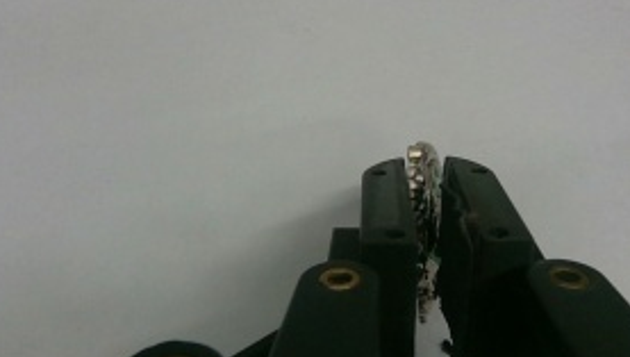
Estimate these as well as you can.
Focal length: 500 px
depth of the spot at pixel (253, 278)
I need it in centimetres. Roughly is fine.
13
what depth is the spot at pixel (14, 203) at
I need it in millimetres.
147
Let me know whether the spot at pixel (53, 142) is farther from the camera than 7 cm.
Yes.
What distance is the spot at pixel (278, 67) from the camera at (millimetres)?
170
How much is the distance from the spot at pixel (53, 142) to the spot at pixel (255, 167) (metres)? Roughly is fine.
0.06
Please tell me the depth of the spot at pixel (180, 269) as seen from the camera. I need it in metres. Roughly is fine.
0.13
